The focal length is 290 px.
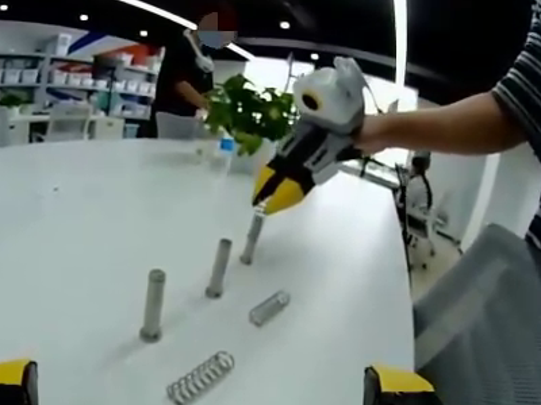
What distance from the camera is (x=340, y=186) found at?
1220 millimetres

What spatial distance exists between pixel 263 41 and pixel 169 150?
4763 millimetres

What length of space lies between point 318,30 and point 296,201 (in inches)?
196.42

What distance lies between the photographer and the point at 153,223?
15.05 inches

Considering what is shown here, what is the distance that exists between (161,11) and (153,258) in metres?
5.085

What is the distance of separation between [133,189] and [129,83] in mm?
5076

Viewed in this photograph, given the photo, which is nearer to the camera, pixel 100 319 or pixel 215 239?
pixel 100 319

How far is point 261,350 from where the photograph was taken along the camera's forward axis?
206 millimetres

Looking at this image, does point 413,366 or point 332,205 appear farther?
point 332,205

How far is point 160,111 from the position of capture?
1.422 metres

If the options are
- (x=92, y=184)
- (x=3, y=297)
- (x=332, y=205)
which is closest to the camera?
(x=3, y=297)

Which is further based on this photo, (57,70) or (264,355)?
(57,70)

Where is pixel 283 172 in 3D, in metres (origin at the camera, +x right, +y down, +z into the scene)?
(0.016, -0.036, 0.336)

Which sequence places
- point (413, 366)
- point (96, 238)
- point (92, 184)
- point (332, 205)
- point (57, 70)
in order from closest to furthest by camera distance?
point (413, 366), point (96, 238), point (92, 184), point (332, 205), point (57, 70)

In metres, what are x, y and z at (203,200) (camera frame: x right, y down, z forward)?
(-0.130, -0.005, 0.546)

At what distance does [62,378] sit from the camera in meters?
0.116

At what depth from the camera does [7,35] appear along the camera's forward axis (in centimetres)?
259.0

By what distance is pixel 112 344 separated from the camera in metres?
0.162

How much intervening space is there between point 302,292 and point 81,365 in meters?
0.237

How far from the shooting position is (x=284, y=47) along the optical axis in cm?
513.3

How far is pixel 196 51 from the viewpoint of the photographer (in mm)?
1319

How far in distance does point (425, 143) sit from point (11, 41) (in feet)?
18.464

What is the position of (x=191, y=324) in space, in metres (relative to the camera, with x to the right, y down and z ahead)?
(-0.062, 0.100, 0.212)
